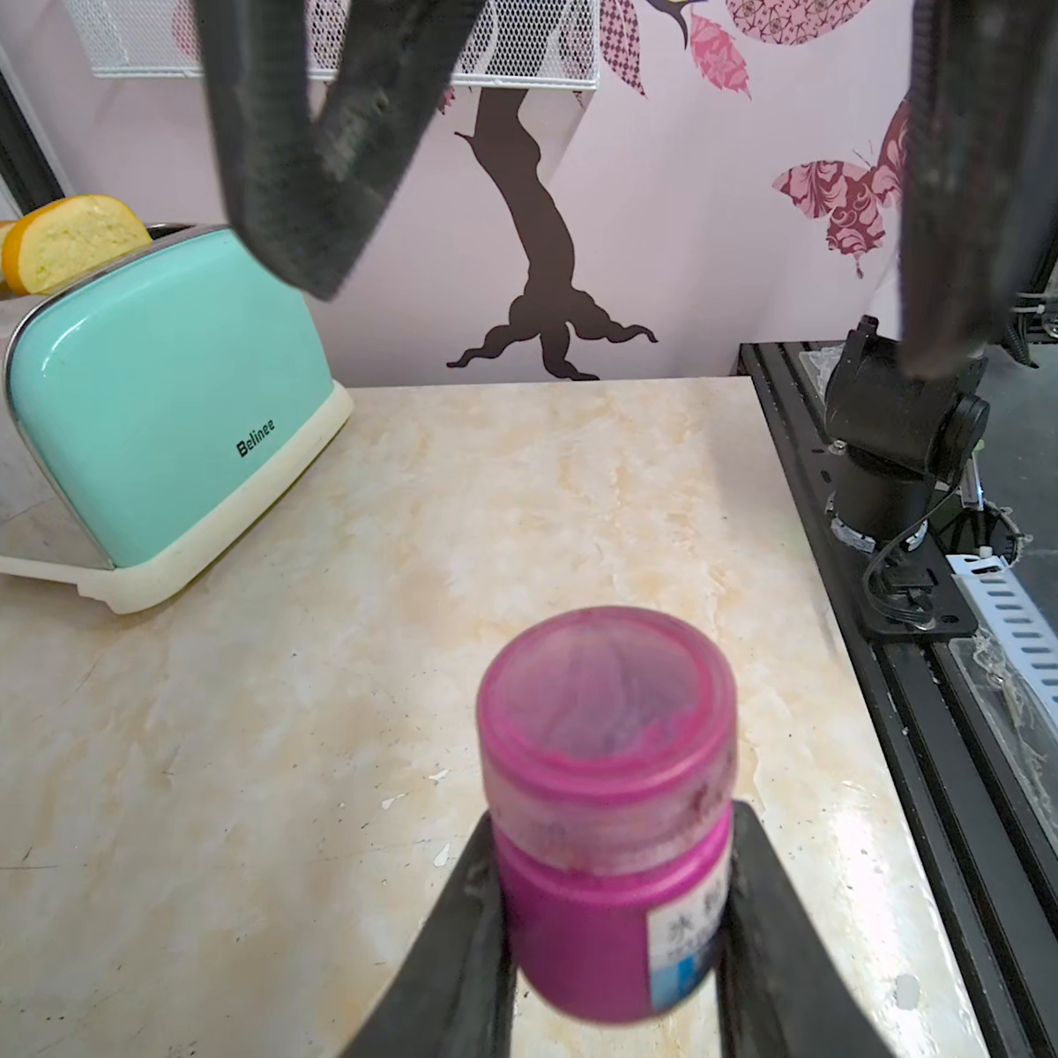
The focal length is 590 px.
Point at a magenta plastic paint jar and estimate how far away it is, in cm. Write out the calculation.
Pixel: (608, 692)
Edge pixels: (491, 815), (731, 815)
Size in the image = 731 − 491 = 240 px
Actual size ≈ 2.9 cm
Distance from the camera = focal length × actual size ÷ size in the image = 590 × 2.9 ÷ 240 = 7.1 cm
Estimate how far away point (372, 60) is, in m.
0.083
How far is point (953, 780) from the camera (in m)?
0.316
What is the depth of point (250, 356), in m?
0.476
